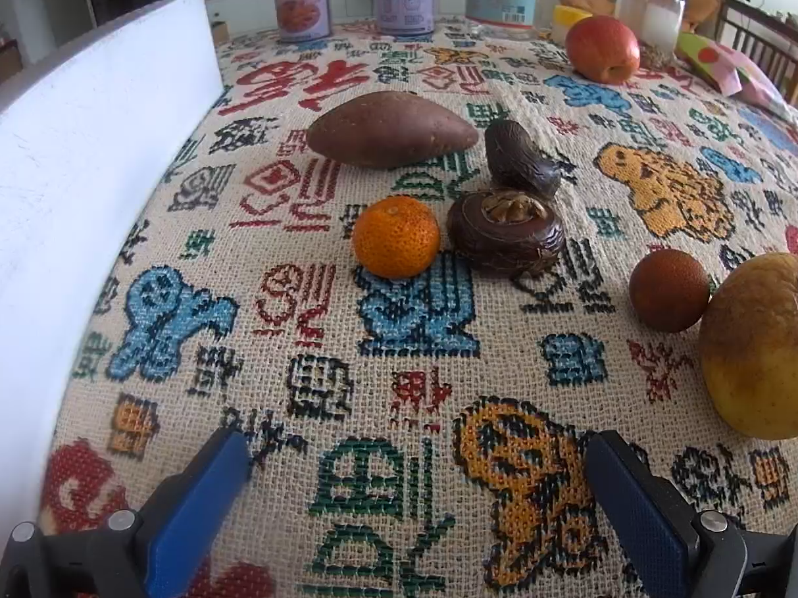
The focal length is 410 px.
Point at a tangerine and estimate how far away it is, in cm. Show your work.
Pixel: (395, 234)
Edges: (352, 237), (439, 237)
Size in the image = 439 - 352 = 87 px
True size ≈ 3.1 cm
Depth = focal length × true size / size in the image = 410 × 3.1 / 87 = 14.6 cm
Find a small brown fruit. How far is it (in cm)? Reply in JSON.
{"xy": [669, 291], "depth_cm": 12.1}
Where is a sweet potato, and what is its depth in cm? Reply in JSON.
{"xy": [384, 127], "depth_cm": 17.2}
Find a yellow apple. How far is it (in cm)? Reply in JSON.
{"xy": [753, 323], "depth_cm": 8.8}
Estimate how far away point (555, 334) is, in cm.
13.6
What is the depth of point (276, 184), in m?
0.191
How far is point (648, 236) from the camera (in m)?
0.167
